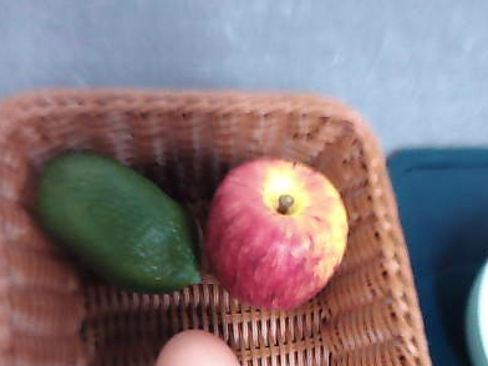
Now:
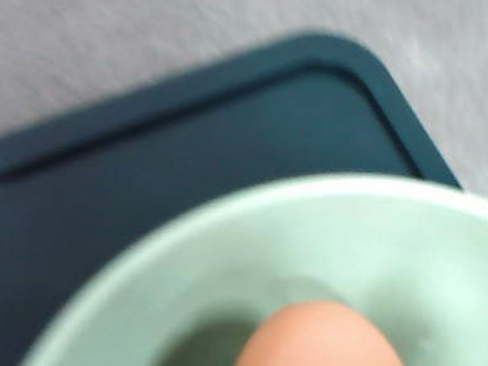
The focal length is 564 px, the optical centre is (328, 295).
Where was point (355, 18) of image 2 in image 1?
out of view
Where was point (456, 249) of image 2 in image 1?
out of view
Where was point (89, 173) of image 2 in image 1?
[462, 177]
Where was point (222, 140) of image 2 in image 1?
out of view
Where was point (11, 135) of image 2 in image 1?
[440, 150]
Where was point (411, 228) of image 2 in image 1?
out of view
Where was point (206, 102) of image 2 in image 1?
out of view
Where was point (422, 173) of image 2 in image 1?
out of view
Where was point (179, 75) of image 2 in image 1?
out of view
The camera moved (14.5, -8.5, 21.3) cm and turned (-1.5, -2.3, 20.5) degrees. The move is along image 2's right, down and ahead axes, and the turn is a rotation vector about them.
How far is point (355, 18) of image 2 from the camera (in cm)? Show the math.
In image 1: out of view, so can't triangulate
Depth by eye ≈ 21.1 cm
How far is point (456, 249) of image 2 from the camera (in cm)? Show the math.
In image 1: out of view, so can't triangulate
Depth by eye ≈ 13.1 cm
